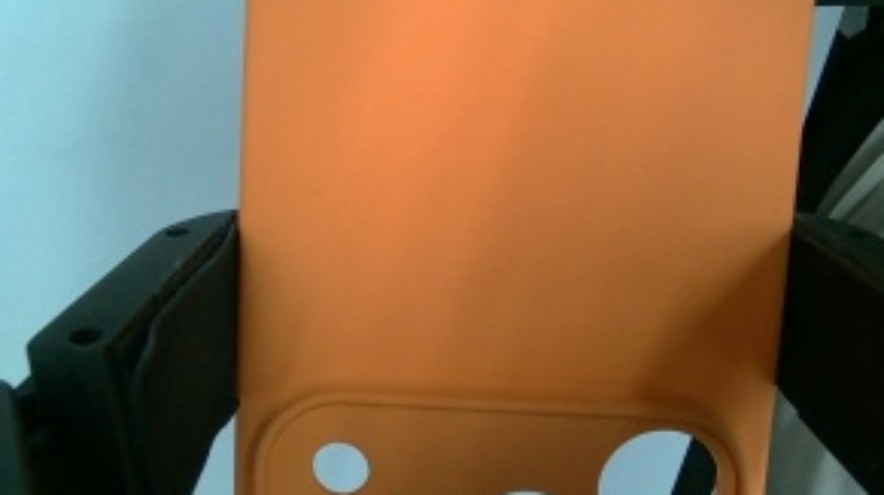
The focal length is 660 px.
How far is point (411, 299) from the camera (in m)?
0.082
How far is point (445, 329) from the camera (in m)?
0.082
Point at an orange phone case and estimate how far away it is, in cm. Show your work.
Pixel: (524, 74)
Edge pixels: (243, 243), (784, 253)
Span in pixels = sqrt((784 - 243)^2 + (253 - 243)^2) = 541 px
Physical span: about 6.9 cm
Depth = focal length * physical span / span in pixels = 660 * 6.9 / 541 = 8.4 cm
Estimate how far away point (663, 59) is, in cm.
8.0
